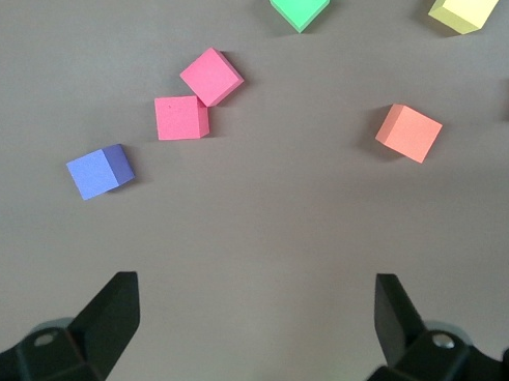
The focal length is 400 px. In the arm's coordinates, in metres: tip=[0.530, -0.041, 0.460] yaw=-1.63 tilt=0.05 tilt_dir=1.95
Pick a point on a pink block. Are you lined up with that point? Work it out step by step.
Pink block: pixel (210, 76)
Going straight down, the gripper lands at: (288, 152)
Gap right in the image ≈ -0.103 m
Gap up in the image ≈ 0.117 m
Image right, in the arm's axes = (cos(yaw), sin(yaw)) = (cos(-1.63), sin(-1.63)) = (-0.059, -0.998)
Image up, in the arm's axes = (-sin(yaw), cos(yaw)) = (0.998, -0.059)
Move = gap right * image right + gap up * image up = -0.103 * (-0.059, -0.998) + 0.117 * (0.998, -0.059) = (0.123, 0.096) m
New position = tip + move = (0.530, -0.041) + (0.123, 0.096) = (0.653, 0.055) m
Distance to move = sqrt(0.123^2 + 0.096^2) = 0.156 m
Lined up (within 0.02 m)? 0.156 >= 0.02, so no
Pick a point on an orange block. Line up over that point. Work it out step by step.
Orange block: pixel (408, 130)
Going straight down, the gripper lands at: (288, 152)
Gap right in the image ≈ 0.169 m
Gap up in the image ≈ 0.037 m
Image right, in the arm's axes = (cos(yaw), sin(yaw)) = (cos(-1.63), sin(-1.63)) = (-0.059, -0.998)
Image up, in the arm's axes = (-sin(yaw), cos(yaw)) = (0.998, -0.059)
Move = gap right * image right + gap up * image up = 0.169 * (-0.059, -0.998) + 0.037 * (0.998, -0.059) = (0.027, -0.171) m
New position = tip + move = (0.530, -0.041) + (0.027, -0.171) = (0.557, -0.212) m
Distance to move = sqrt(0.027^2 + (-0.171)^2) = 0.173 m
Lined up before the move (within 0.02 m)? 0.173 >= 0.02, so no
